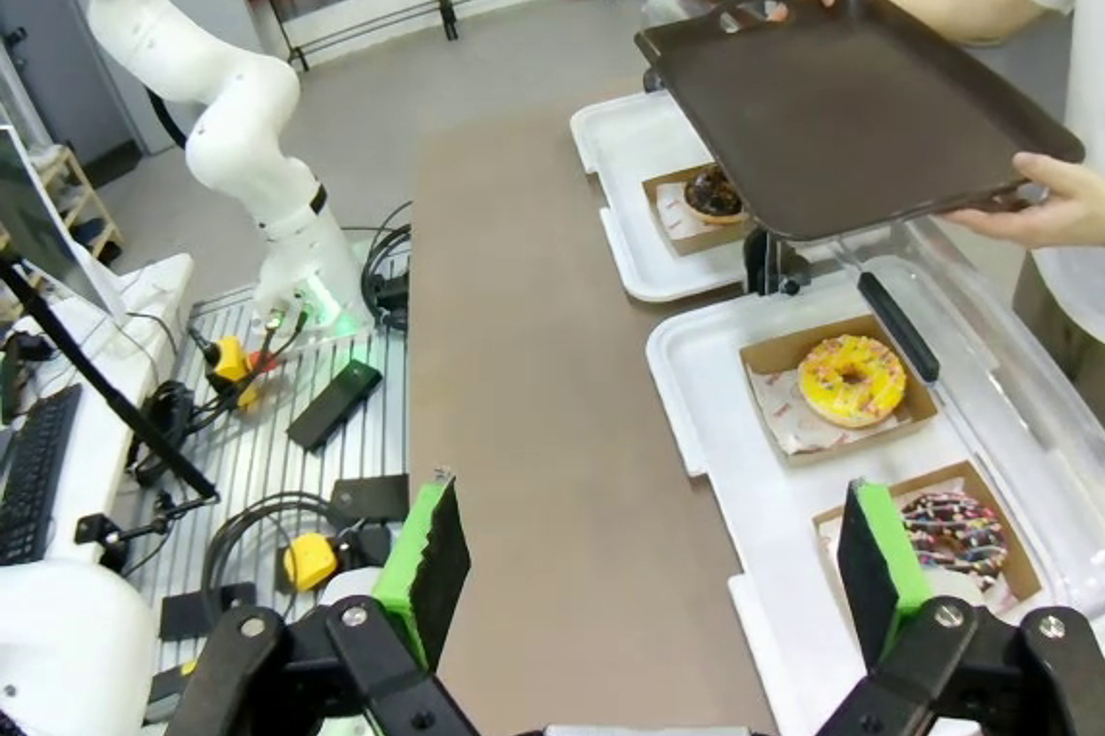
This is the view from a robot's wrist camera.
- I'd like to know the width of the yellow donut seen at [852, 377]. [inches] No need to be exact.
- About 4 in
- Which is at less depth: the sprinkled donut seen at [955, 530] or the yellow donut seen at [852, 377]?
- The sprinkled donut
- how far is it the sprinkled donut seen at [955, 530] to the yellow donut seen at [852, 377]
[inches] No need to be exact.
- About 7 in
